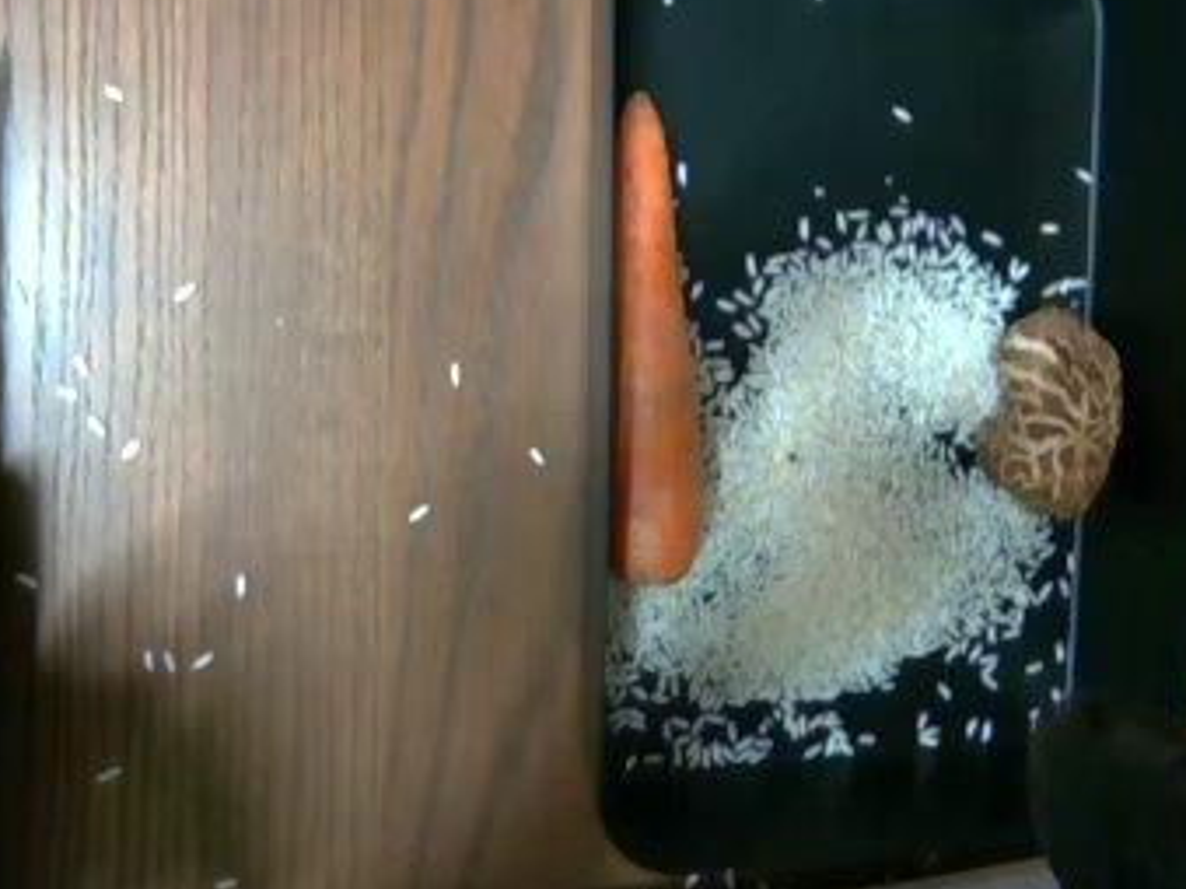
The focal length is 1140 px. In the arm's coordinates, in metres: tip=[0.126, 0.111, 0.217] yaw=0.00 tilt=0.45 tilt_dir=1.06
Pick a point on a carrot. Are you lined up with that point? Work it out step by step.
Carrot: at (659, 425)
Where the gripper would land: (310, 417)
Gap right in the picture ≈ 0.092 m
Gap up in the picture ≈ 0.000 m
Picture right, in the arm's axes = (cos(yaw), sin(yaw)) = (cos(0.00), sin(0.00)) = (1.000, 0.000)
Picture up, in the arm's axes = (-sin(yaw), cos(yaw)) = (0.000, 1.000)
Move = gap right × picture right + gap up × picture up = 0.092 × (1.000, 0.000) + 0.000 × (0.000, 1.000) = (0.092, 0.000) m
Goal = tip + move = (0.126, 0.111) + (0.092, 0.000) = (0.218, 0.111) m
Distance to move = √(0.092² + 0.000²) = 0.092 m
Lined up (within 0.02 m)? 0.092 ≥ 0.02, so no
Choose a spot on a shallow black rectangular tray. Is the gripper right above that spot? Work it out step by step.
Shallow black rectangular tray: at (1040, 40)
Where the gripper would land: (310, 417)
Gap right in the picture ≈ 0.223 m
Gap up in the picture ≈ 0.115 m
Picture right, in the arm's axes = (cos(yaw), sin(yaw)) = (cos(0.00), sin(0.00)) = (1.000, 0.000)
Picture up, in the arm's axes = (-sin(yaw), cos(yaw)) = (0.000, 1.000)
Move = gap right × picture right + gap up × picture up = 0.223 × (1.000, 0.000) + 0.115 × (0.000, 1.000) = (0.223, 0.115) m
Goal = tip + move = (0.126, 0.111) + (0.223, 0.115) = (0.349, 0.226) m
Distance to move = √(0.223² + 0.115²) = 0.251 m
Lined up (within 0.02 m)? 0.251 ≥ 0.02, so no
